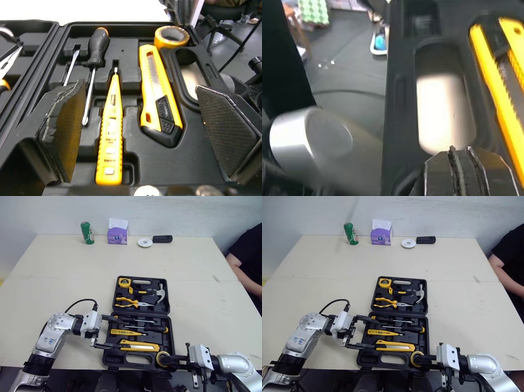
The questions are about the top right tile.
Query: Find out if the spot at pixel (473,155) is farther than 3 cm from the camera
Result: yep
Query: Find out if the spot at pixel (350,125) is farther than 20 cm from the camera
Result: yep
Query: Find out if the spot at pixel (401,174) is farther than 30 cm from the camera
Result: nope
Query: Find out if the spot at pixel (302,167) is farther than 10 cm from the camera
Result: yep
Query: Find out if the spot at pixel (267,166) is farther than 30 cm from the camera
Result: nope
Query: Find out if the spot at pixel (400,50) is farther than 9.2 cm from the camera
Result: yep
